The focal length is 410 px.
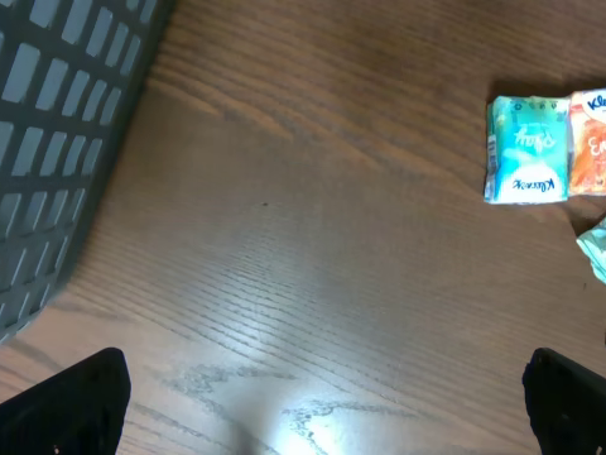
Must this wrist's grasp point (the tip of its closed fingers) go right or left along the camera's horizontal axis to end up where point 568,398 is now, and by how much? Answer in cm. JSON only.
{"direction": "right", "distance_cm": 4.7}

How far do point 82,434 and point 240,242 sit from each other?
25.0cm

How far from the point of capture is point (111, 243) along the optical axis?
1.121 feet

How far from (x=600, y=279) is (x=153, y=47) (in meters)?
0.392

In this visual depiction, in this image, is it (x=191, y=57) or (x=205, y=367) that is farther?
(x=205, y=367)

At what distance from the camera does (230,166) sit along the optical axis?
12.90 inches

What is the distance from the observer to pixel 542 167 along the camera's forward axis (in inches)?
10.85

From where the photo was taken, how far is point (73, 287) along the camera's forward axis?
1.140 ft

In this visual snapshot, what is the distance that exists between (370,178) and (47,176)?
0.214 meters

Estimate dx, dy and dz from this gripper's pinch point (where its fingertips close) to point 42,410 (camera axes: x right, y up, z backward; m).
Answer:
(-0.048, 0.003, 0.025)

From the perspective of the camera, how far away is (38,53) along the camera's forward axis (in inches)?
7.54

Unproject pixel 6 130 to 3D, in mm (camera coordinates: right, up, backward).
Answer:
(-135, 44, -192)

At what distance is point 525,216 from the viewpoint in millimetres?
311

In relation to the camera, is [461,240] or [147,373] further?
[147,373]

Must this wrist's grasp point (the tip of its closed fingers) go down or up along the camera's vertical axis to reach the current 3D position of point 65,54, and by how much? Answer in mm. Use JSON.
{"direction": "up", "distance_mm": 120}

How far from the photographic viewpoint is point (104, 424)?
0.289ft

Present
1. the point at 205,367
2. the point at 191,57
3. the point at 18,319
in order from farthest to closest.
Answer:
the point at 205,367, the point at 191,57, the point at 18,319

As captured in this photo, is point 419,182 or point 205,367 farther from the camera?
point 205,367

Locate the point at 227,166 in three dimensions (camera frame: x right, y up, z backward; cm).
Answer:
(-5.9, 4.8, -32.8)

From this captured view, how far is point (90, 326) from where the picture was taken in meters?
0.350

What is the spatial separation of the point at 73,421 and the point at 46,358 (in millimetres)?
336

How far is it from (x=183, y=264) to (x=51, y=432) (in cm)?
27.1

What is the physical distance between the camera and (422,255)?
321 mm

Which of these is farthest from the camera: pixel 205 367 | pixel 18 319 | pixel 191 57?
pixel 205 367

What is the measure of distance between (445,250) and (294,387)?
0.544ft

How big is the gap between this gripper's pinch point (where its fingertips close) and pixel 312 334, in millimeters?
245

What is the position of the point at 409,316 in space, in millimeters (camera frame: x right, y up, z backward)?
(86, -72, -326)
